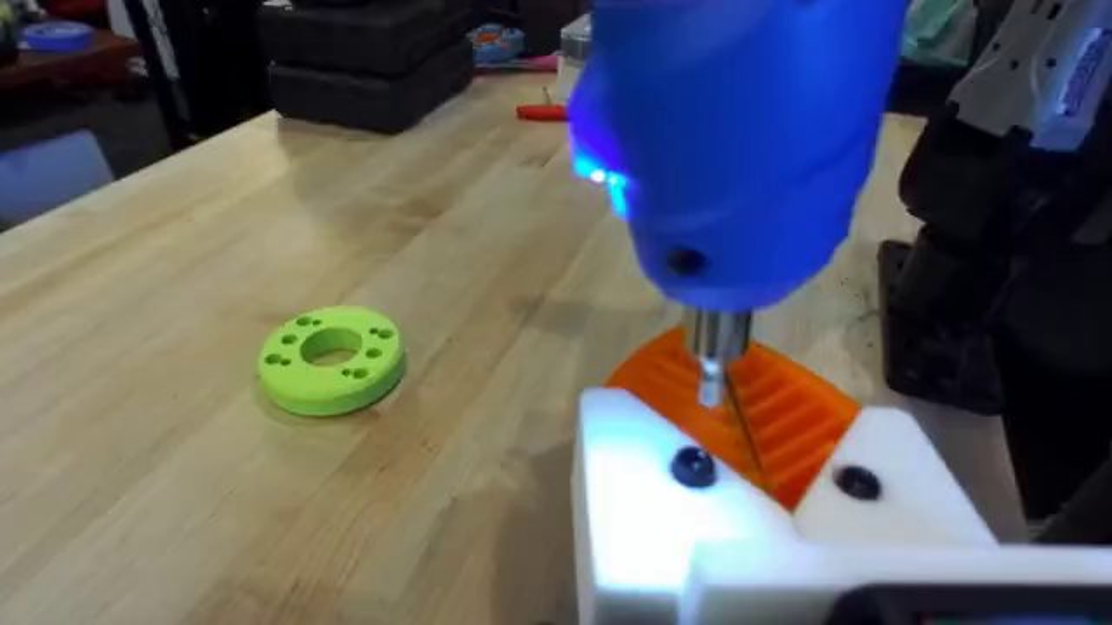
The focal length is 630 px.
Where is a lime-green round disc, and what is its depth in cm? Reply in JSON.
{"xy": [334, 355], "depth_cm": 42.0}
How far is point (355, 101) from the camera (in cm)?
70.9
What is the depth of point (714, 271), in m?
0.10
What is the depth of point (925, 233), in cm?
44.5
